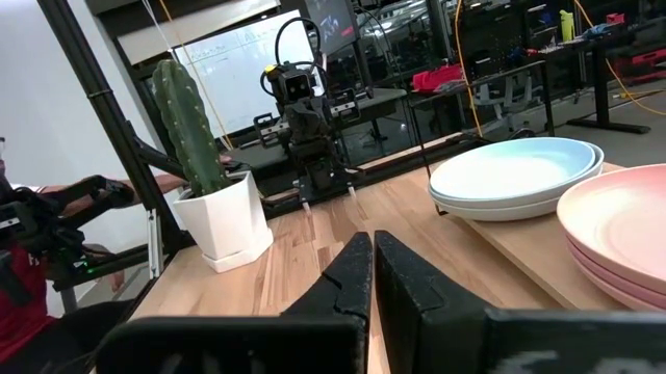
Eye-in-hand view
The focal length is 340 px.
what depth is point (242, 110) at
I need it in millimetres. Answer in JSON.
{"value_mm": 3444}

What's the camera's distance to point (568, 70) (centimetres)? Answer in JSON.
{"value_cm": 350.0}

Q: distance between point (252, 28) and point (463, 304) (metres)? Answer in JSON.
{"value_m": 3.664}

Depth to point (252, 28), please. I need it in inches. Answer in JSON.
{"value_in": 128.4}

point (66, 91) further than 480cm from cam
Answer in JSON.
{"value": false}

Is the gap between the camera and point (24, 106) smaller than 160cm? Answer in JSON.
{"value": false}

